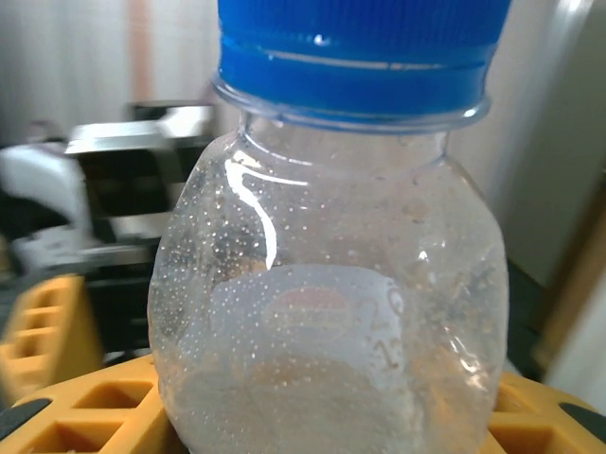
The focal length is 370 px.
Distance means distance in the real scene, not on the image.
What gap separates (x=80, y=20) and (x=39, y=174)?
0.360 meters

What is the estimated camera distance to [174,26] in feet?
2.069

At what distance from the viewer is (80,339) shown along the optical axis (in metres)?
0.176

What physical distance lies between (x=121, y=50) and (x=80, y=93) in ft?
0.351

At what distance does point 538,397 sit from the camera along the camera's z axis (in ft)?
0.210

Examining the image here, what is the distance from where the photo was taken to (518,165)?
809 millimetres

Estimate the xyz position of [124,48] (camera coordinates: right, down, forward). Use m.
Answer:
(-0.303, -0.302, 0.635)

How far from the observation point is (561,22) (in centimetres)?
69.1

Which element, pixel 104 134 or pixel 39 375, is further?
pixel 104 134

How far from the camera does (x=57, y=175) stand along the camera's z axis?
0.381 metres

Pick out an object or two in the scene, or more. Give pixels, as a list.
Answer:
- bottle (330,285)

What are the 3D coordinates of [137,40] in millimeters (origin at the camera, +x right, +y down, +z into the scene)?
(-278, -315, 632)

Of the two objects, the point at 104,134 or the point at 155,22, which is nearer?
the point at 104,134

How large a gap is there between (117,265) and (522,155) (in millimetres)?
845

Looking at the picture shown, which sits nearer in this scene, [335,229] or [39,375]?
[335,229]

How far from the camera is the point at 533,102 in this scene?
0.751 m

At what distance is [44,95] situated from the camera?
647mm

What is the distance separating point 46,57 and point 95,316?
2.048ft
